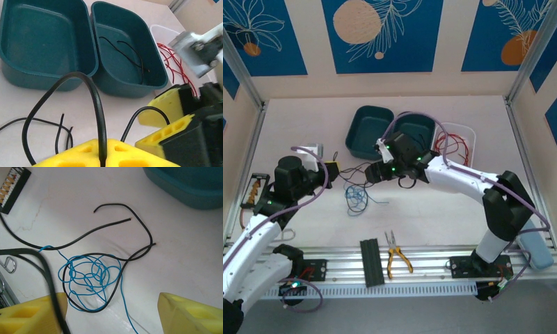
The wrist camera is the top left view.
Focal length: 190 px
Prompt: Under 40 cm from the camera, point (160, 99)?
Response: Yes

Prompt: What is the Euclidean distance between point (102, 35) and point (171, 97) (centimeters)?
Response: About 30.3 cm

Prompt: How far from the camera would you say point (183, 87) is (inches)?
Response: About 9.5 in

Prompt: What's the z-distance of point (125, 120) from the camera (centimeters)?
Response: About 38.7 cm

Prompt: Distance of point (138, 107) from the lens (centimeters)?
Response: About 42.5 cm

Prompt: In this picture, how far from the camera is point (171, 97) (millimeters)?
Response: About 243 mm

